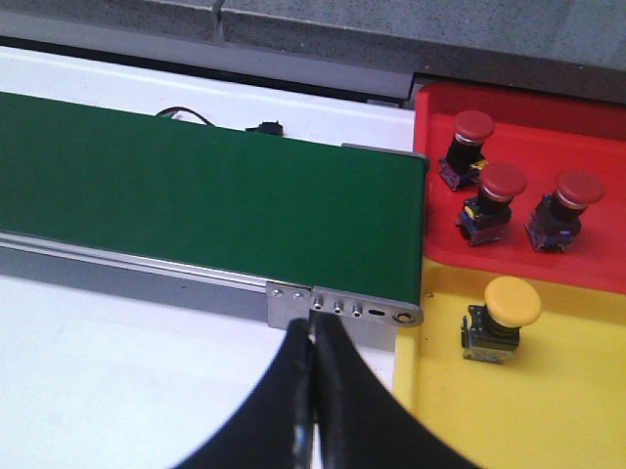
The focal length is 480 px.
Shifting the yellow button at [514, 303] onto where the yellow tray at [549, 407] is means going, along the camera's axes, 4.0 centimetres to the right, 8.4 centimetres down and 3.4 centimetres forward.
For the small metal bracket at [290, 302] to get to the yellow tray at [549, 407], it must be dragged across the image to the right.
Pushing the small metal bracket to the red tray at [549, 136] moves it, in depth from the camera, farther
